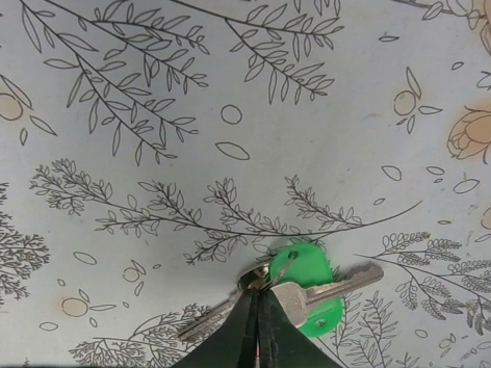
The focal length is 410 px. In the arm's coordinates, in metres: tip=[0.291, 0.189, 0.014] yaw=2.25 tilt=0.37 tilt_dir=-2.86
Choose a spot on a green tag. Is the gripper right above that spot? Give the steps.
Green tag: at (310, 269)
Where the gripper would land: (256, 284)
Error right in the picture ≈ 0.020 m
Error up in the picture ≈ 0.006 m
Picture right, in the arm's axes = (cos(yaw), sin(yaw)) = (cos(2.25), sin(2.25)) = (-0.628, 0.778)
Picture up, in the arm's axes = (-sin(yaw), cos(yaw)) = (-0.778, -0.628)
Move = error right × picture right + error up × picture up = 0.020 × (-0.628, 0.778) + 0.006 × (-0.778, -0.628) = (-0.017, 0.012) m
New position = tip + move = (0.291, 0.189) + (-0.017, 0.012) = (0.274, 0.201) m
Length of the move = √((-0.017)² + 0.012²) = 0.021 m
Lined up (within 0.02 m)? 0.021 ≥ 0.02, so no
